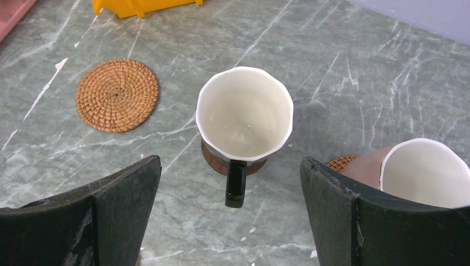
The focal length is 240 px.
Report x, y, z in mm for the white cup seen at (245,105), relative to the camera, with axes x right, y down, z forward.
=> (7, -30, 266)
